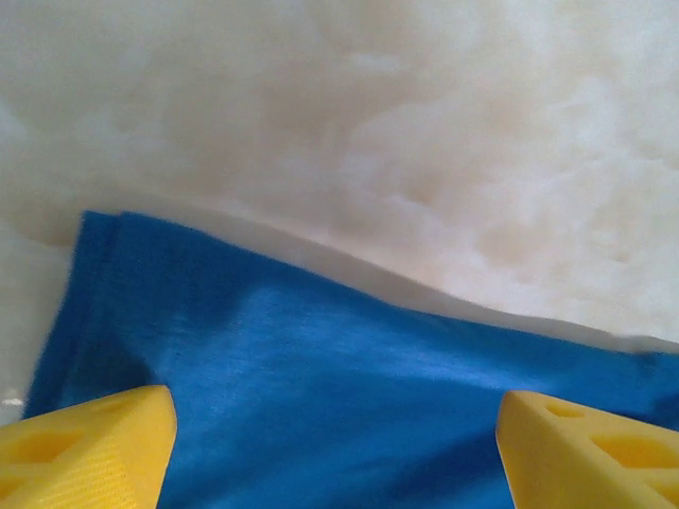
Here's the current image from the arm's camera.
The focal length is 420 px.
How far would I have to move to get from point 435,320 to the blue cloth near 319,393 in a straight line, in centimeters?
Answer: Looks like 4.3cm.
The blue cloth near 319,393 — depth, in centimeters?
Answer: Depth: 11.9cm.
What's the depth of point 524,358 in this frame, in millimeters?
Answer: About 149mm from the camera.
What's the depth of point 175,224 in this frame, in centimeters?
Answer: Estimated at 9.4cm.
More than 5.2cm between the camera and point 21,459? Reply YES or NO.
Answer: YES.
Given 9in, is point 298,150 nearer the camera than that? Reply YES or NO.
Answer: YES.
